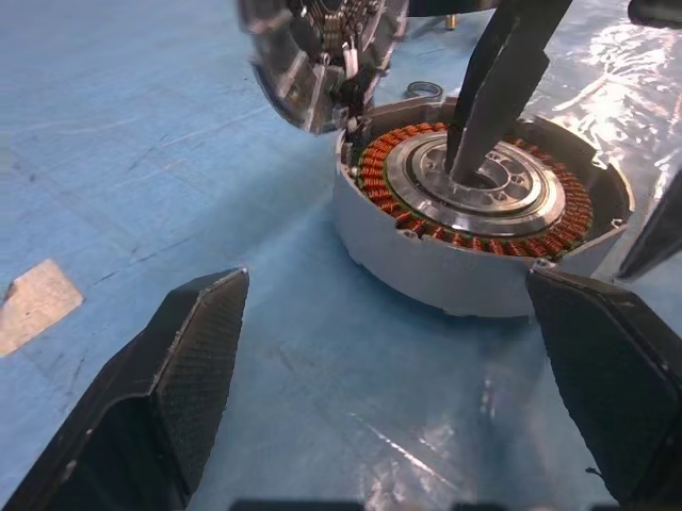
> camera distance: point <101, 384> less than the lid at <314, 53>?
Yes.
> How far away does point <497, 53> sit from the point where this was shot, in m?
0.116 m.
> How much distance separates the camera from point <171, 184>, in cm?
17.2 cm.
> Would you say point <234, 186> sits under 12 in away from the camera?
Yes.
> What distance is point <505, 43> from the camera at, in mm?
113 mm.
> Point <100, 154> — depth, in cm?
18.5 cm.
